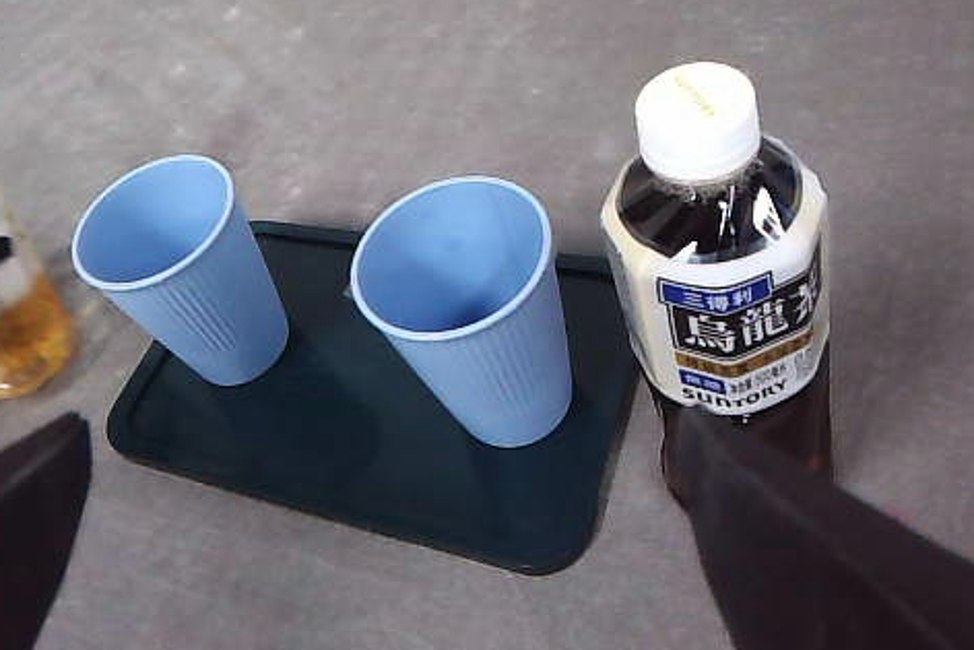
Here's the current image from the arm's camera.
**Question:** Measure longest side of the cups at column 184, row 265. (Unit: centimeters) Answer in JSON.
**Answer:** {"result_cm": 12.0}

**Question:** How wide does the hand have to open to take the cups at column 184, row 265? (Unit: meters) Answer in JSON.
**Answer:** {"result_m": 0.073}

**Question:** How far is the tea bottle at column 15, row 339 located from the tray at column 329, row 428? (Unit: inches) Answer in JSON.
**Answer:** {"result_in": 7.3}

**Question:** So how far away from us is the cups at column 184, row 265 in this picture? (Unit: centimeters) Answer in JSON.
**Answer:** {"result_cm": 41.4}

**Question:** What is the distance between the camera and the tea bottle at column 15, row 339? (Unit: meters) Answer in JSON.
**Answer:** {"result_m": 0.511}

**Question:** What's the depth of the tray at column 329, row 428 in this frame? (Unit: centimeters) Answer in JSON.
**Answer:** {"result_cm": 45.7}

